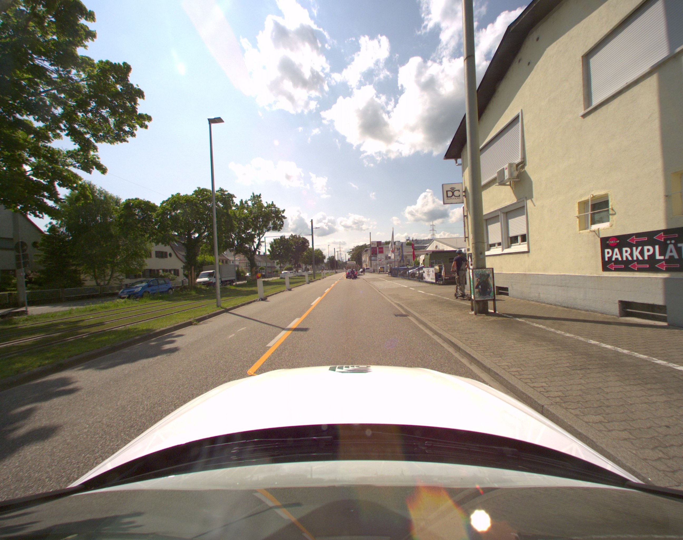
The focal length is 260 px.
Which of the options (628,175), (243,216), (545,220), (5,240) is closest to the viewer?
(628,175)

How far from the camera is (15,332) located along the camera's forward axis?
8.25 meters

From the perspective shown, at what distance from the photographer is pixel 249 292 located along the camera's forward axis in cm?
2083

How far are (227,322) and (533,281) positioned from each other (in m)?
10.1

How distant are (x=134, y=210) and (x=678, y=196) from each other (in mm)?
29781

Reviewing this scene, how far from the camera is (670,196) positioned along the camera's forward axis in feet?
15.8

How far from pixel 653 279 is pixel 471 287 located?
345cm

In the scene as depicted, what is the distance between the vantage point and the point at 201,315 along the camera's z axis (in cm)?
936

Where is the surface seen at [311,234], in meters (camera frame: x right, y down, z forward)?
(-5.89, -5.71, 43.39)

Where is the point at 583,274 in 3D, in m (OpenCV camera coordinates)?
(6.12, 0.16, 6.60)

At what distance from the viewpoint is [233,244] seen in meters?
37.8

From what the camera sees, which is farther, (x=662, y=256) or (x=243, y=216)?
(x=243, y=216)

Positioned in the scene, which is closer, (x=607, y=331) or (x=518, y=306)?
(x=607, y=331)

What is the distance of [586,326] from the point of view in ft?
17.0

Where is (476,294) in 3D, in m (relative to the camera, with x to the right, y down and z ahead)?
(3.65, 0.73, 7.17)

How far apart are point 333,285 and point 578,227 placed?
704 inches

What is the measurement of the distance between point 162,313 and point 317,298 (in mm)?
6897

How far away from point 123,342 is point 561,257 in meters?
11.6

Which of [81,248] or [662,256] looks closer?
[662,256]

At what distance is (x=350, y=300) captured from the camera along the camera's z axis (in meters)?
12.4

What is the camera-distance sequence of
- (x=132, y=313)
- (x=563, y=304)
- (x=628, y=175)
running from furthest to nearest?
(x=132, y=313) → (x=563, y=304) → (x=628, y=175)

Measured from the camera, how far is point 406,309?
901cm

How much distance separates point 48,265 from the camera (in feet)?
70.0
